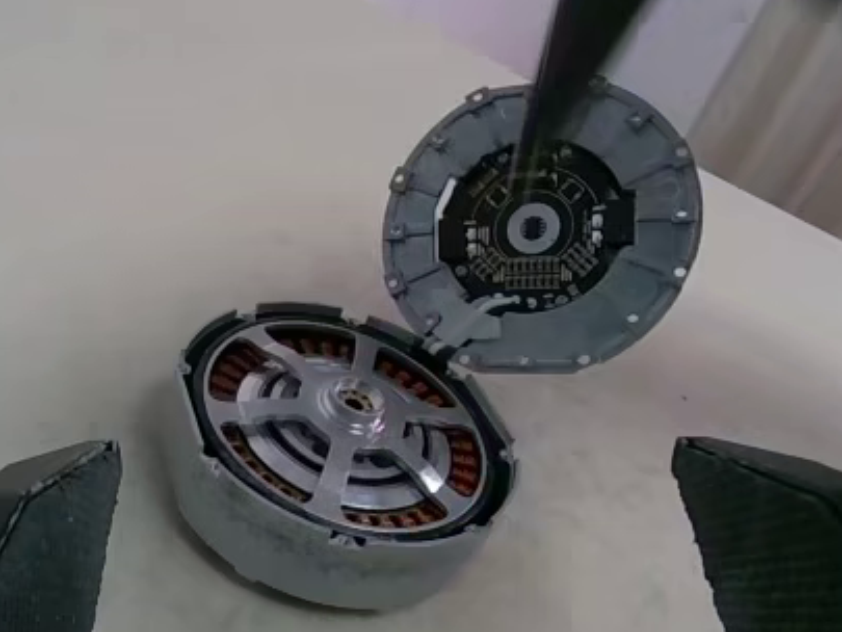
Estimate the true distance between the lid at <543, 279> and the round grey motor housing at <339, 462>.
8.6 centimeters

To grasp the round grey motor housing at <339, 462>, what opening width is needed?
8.7 centimeters

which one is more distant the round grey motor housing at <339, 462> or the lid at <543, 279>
the lid

